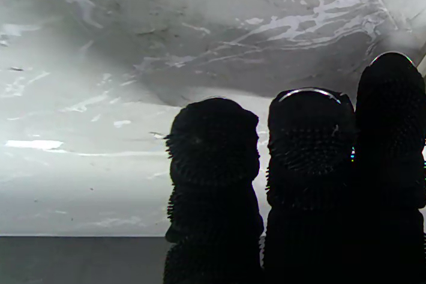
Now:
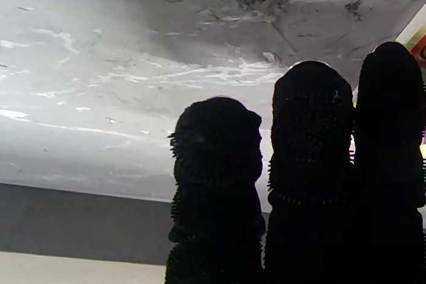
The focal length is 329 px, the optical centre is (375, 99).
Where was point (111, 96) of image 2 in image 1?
[152, 97]
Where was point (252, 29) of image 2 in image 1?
out of view
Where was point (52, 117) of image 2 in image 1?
[90, 142]
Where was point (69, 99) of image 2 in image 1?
[104, 112]
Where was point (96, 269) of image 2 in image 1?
out of view
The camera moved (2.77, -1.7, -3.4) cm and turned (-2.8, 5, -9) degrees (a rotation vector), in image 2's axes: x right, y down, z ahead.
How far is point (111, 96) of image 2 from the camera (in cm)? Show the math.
In image 1: (152, 97)
Lens distortion: small
Corrected for the turn = (152, 97) rotated by (2.8, -5, 9) degrees = (111, 41)
Disparity in y = 41 - 96 = -55 px
Pixels from centre = 41 - 99 = -58 px
Depth = (focal length · move down - pixels from centre · move ahead) / disparity = (329 · (-1.7) - (-58) · (-3.4)) / (-55) = (-559.3 - 197.2) / (-55) = -756.5 / (-55) = 13.8 cm
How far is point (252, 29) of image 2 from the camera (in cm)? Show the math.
In image 1: out of view, so can't triangulate
Estimated depth ≈ 9.6 cm
